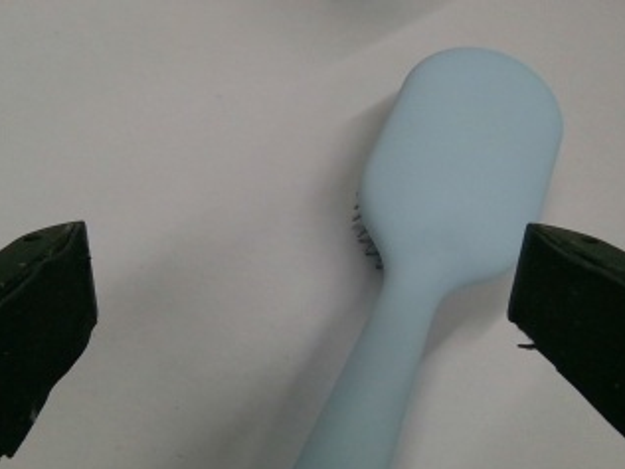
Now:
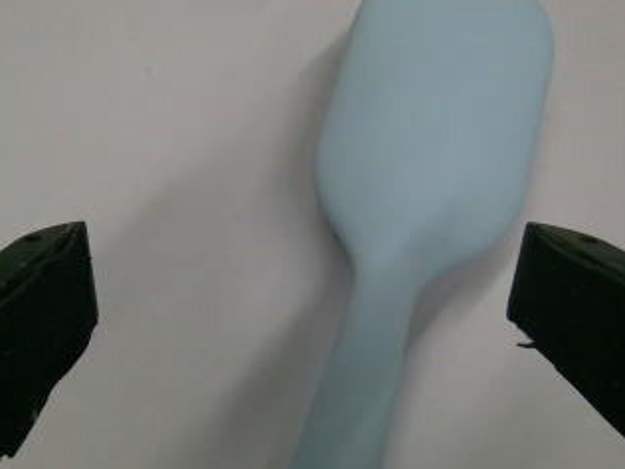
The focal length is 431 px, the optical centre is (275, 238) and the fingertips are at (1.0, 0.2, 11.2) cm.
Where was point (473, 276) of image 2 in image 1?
[483, 306]
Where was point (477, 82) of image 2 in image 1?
[502, 134]
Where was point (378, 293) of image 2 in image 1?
[406, 293]
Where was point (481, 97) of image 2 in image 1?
[505, 146]
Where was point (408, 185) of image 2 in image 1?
[440, 205]
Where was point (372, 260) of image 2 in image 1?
[403, 265]
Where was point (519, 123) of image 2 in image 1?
[534, 169]
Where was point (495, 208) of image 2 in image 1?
[511, 235]
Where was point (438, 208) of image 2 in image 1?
[463, 228]
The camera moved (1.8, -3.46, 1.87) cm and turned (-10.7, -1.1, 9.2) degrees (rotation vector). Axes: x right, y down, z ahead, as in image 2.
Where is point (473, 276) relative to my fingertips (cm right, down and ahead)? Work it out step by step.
Match in image 1: (483, 306)
Lens distortion: small
Corrected for the turn = (483, 306) rotated by (10.7, 1.1, -9.2) degrees = (494, 191)
Disparity in y = 191 − 276 = -85 px
Pixels from centre = 191 − 238 = -47 px
Depth = (focal length × move down − pixels from centre × move ahead) ÷ disparity = (431 × (-3.46) − (-47) × 1.87) ÷ (-85) = (-1491.26 − (-87.89)) ÷ (-85) = -1403.37 ÷ (-85) = 16.5 cm
Right of the camera = (x − centre x) × depth ÷ focal length = (473 − 275) × 16.5 ÷ 431 = 7.6 cm
Down from the camera = (y − centre y) × depth ÷ focal length = (276 − 238) × 16.5 ÷ 431 = 1.5 cm
From the fingertips = (right, down, depth) − fingertips = (7.6, 1.5, 16.5) − (1.0, 0.2, 11.2) = (6.6, 1.3, 5.3) cm
Is that point where the fingertips would close? no
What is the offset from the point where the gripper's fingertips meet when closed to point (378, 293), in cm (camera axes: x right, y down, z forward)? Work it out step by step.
Match in image 1: (406, 293)
Lens distortion: small
Corrected for the turn = (406, 293) rotated by (10.7, 1.1, -9.2) degrees = (416, 190)
Disparity in y = 190 − 293 = -103 px
Pixels from centre = 190 − 238 = -48 px
Depth = (focal length × move down − pixels from centre × move ahead) ÷ disparity = (431 × (-3.46) − (-48) × 1.87) ÷ (-103) = (-1491.26 − (-89.76)) ÷ (-103) = -1401.5 ÷ (-103) = 13.6 cm
Right of the camera = (x − centre x) × depth ÷ focal length = (378 − 275) × 13.6 ÷ 431 = 3.3 cm
Down from the camera = (y − centre y) × depth ÷ focal length = (293 − 238) × 13.6 ÷ 431 = 1.7 cm
From the fingertips = (right, down, depth) − fingertips = (3.3, 1.7, 13.6) − (1.0, 0.2, 11.2) = (2.3, 1.5, 2.4) cm
Is that point where the fingertips would close? no
